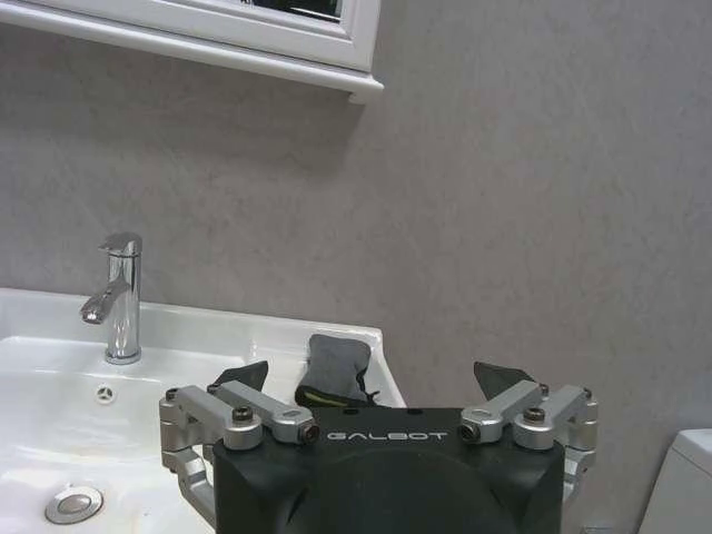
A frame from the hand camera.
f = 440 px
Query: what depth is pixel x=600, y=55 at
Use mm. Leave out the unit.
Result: 714
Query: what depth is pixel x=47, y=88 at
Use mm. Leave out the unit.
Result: 613
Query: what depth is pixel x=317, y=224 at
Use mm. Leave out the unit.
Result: 715
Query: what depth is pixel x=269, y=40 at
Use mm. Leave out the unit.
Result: 538
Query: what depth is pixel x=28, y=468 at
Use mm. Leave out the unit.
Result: 560
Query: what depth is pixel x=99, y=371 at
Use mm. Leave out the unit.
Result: 612
